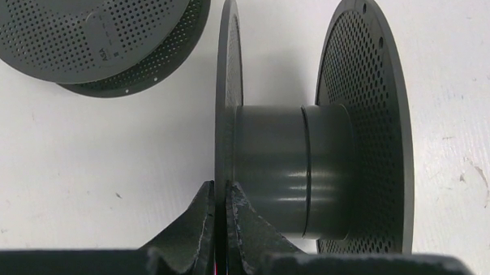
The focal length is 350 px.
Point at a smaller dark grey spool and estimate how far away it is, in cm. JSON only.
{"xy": [294, 150], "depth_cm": 17.6}
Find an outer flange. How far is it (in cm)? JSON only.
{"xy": [361, 83], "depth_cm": 16.6}
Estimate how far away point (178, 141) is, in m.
0.327
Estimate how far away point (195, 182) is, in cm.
32.3
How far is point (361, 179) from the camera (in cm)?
16.5
